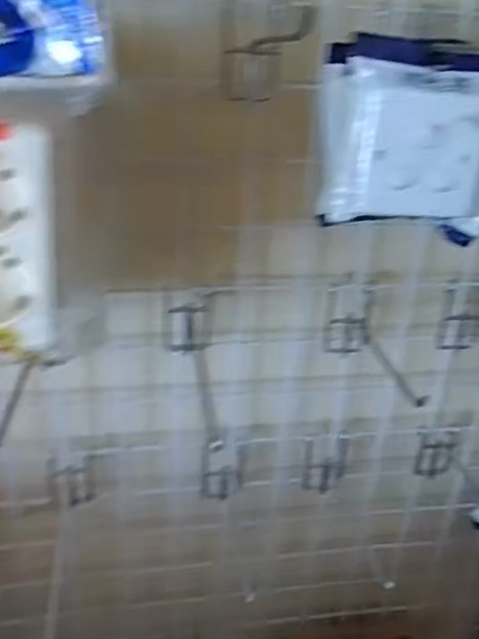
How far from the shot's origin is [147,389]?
668 millimetres

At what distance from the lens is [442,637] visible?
0.964 meters

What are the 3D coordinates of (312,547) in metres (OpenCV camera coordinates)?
(0.088, 0.268, 0.823)

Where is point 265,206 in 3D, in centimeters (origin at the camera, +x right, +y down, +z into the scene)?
(2.2, -9.5, 56.6)

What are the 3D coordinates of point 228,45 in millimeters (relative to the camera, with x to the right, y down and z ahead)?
(-8, -200, 482)

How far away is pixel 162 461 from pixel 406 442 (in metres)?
0.260

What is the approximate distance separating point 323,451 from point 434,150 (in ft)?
1.241

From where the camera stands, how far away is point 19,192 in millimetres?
332

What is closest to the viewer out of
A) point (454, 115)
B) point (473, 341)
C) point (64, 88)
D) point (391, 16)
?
point (64, 88)

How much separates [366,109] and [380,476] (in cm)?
46.1

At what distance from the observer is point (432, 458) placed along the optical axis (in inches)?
29.29

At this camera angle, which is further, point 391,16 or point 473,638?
point 473,638

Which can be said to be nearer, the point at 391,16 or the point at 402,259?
the point at 391,16

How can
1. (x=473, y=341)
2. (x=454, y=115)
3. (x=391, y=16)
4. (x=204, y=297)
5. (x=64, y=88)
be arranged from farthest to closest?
(x=473, y=341) → (x=204, y=297) → (x=391, y=16) → (x=454, y=115) → (x=64, y=88)

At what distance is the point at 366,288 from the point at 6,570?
0.508 metres

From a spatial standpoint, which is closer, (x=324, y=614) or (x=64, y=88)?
(x=64, y=88)

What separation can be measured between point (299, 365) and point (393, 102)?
1.026 ft

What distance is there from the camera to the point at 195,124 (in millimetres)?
510

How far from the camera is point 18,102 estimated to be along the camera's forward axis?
1.072ft

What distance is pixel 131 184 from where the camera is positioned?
0.535 meters

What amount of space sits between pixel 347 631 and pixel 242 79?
2.407 feet

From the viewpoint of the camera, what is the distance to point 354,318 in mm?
629

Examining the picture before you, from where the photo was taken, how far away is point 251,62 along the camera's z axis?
1.589 ft
